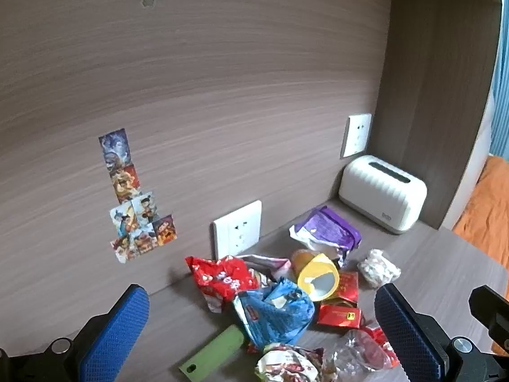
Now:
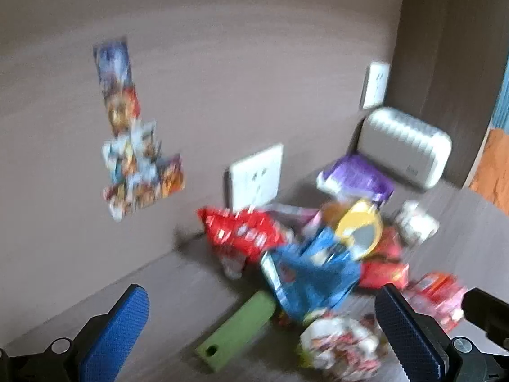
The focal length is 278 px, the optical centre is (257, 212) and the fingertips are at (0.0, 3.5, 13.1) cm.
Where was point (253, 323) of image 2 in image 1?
[227, 349]
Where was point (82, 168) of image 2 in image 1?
[94, 225]
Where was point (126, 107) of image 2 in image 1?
[128, 180]
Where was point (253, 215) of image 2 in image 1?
[231, 263]
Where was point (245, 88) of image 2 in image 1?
[226, 157]
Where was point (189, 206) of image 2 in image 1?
[180, 252]
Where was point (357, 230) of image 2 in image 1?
[317, 278]
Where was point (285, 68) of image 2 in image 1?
[263, 136]
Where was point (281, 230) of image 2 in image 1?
[254, 275]
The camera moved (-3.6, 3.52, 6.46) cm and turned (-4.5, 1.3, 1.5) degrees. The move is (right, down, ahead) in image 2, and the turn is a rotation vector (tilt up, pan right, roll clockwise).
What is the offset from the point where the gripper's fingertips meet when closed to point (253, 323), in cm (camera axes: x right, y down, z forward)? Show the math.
Same point in image 1: (227, 349)
Lens distortion: too large to triangulate
Depth ≈ 24.0 cm
Right of the camera ≈ -0.4 cm
Down from the camera ≈ 10.2 cm
From the fingertips = (right, down, depth) - fingertips = (-0.4, 10.2, 24.0) - (0.0, 3.5, 13.1) = (-0.4, 6.7, 10.9) cm
Between the fingers? no
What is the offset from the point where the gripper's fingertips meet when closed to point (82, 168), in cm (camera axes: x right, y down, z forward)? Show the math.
Same point in image 1: (94, 225)
Lens distortion: too large to triangulate
Depth ≈ 19.5 cm
Right of the camera ≈ -14.6 cm
Down from the camera ≈ -3.6 cm
From the fingertips = (right, down, depth) - fingertips = (-14.6, -3.6, 19.5) - (0.0, 3.5, 13.1) = (-14.6, -7.1, 6.4) cm
Between the fingers? no
